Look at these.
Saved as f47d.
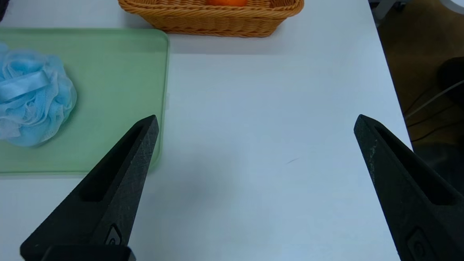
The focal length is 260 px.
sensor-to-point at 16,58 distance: 32.0 centimeters
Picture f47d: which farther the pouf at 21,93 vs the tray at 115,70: the tray
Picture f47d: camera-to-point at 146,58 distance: 45.6 centimeters
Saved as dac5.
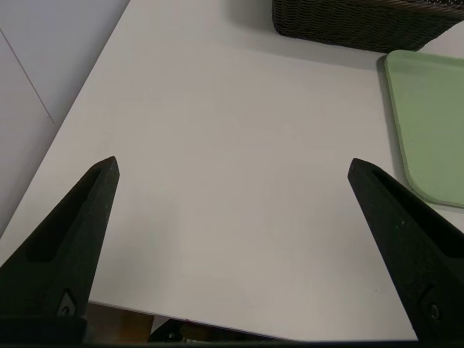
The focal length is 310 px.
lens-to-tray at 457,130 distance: 43.4 centimeters
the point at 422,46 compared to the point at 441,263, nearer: the point at 441,263
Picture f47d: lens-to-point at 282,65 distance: 46.6 centimeters
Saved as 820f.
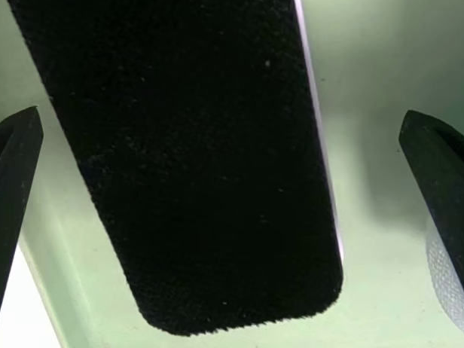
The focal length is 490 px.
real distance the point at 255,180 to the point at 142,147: 2.7 centimeters
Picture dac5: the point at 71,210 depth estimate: 8.7 centimeters
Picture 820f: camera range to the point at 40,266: 16.1 centimeters
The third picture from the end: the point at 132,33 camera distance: 47.3 centimeters
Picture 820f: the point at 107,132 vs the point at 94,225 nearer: the point at 107,132
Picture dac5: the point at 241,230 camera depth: 32.6 centimeters
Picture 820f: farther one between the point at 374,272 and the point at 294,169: the point at 374,272
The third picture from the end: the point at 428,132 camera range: 130.0 centimeters
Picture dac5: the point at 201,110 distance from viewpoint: 40.6 centimeters
